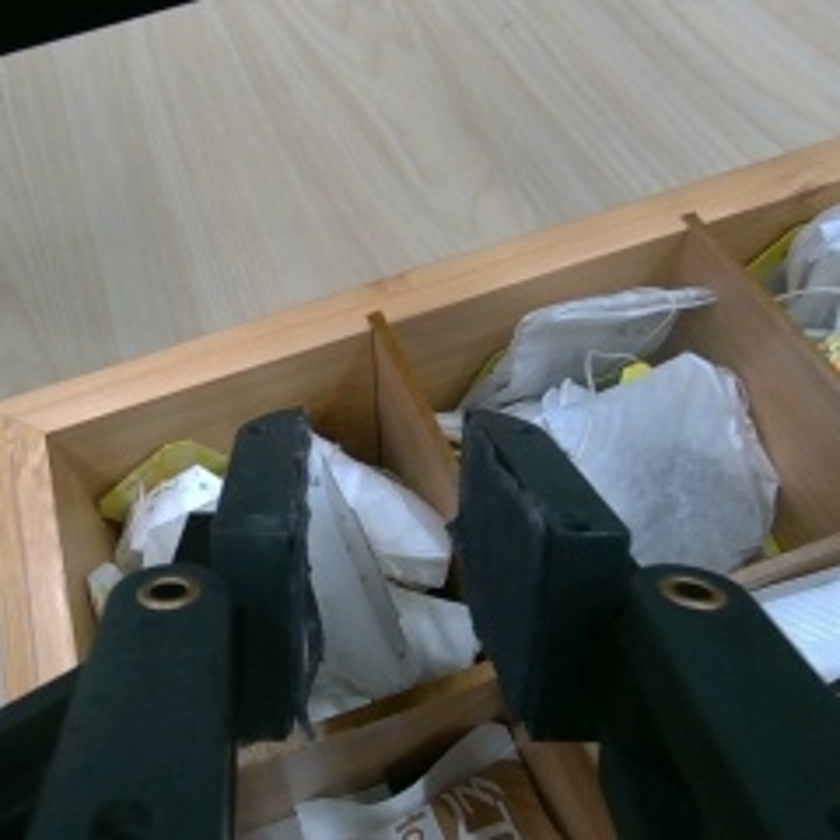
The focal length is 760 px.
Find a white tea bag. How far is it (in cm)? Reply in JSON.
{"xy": [579, 337], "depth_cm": 15.1}
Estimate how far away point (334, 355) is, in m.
0.152
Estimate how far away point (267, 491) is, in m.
0.081
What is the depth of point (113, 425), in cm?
14.9
